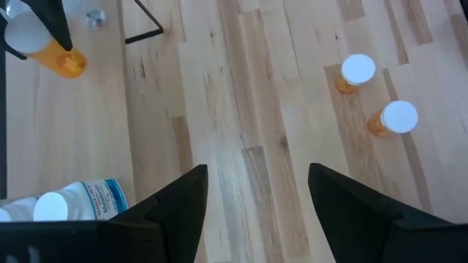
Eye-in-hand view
If the photo were read like a map with north at the top, which of the white cap at (358, 66) or the bottle at (91, 200) would be further south? -> the bottle
If the photo were a map with north at the top, would the bottle at (91, 200) be south of the white cap at (358, 66)? -> yes
Would the horizontal pixel coordinate of the centre be smaller than that of the bottle at (91, 200)? -> no
Holding the bottle at (91, 200) still, which way must the gripper be shifted, right or left as the camera sees it, to end up at the bottle at (91, 200)? -> left
